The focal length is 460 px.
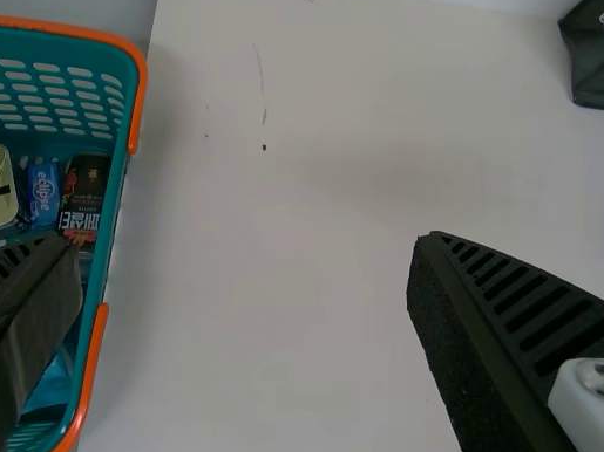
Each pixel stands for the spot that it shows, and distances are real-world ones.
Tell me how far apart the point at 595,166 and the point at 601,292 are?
142mm

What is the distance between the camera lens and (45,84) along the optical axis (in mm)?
458

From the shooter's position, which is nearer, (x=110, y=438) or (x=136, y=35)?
(x=110, y=438)

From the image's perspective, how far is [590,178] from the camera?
1.690 ft

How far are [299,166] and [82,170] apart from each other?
24.0cm

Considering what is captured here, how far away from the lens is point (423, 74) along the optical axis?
51.5 centimetres

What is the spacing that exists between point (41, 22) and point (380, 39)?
353 millimetres

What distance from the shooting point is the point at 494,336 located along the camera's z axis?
0.081m

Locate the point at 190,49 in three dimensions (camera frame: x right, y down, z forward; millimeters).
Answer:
(-118, -187, 469)

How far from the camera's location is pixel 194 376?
380mm

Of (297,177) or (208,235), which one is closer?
(208,235)

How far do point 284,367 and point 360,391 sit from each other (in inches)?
2.72

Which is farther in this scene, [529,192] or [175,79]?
[529,192]

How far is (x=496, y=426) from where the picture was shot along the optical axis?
74mm

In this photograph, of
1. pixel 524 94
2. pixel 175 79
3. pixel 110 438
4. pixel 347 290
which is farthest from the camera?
pixel 524 94

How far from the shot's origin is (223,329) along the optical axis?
39.5cm

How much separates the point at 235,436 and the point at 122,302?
0.474 feet

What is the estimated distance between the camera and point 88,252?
0.454m

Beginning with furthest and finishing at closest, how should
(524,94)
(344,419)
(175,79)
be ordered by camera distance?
1. (524,94)
2. (175,79)
3. (344,419)

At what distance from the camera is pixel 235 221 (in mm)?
425

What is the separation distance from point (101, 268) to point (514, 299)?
303mm

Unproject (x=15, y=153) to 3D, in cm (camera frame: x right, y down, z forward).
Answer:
(-34.6, -8.7, 52.7)

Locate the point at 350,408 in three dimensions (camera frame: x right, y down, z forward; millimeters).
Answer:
(40, 154, 396)
